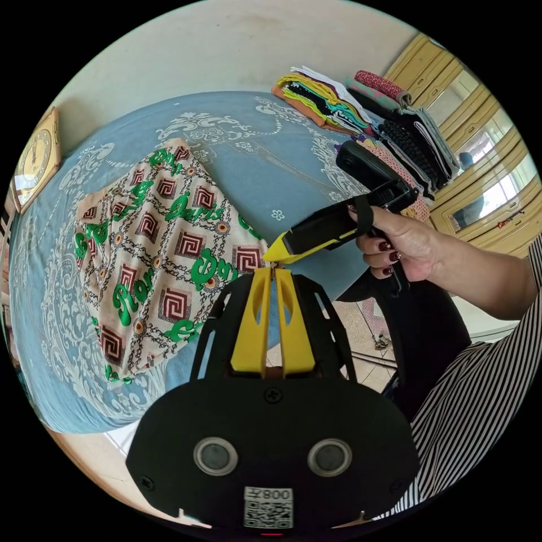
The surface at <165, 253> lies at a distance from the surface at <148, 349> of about 6.2 in.
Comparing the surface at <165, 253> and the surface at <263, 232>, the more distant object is the surface at <263, 232>.
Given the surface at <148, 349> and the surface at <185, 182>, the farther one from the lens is the surface at <185, 182>.
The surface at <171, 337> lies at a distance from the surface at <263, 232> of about 9.9 in.
